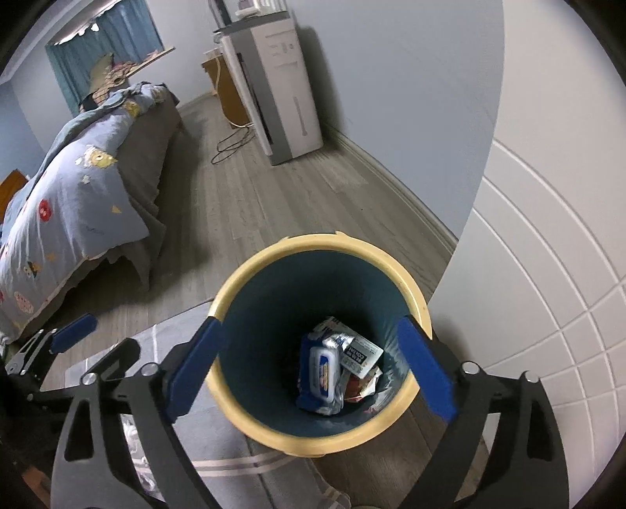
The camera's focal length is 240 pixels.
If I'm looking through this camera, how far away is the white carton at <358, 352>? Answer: 40.9 centimetres.
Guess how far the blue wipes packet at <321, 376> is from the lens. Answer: 37.0 centimetres.
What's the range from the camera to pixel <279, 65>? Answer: 61.6 centimetres.
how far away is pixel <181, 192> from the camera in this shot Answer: 99.6 centimetres.
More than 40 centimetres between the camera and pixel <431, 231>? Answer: Yes.
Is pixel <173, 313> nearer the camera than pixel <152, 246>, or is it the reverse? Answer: Pixel <173, 313>.
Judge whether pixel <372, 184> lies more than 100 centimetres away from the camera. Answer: No.
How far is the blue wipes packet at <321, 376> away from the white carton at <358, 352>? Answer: 8.4 centimetres.
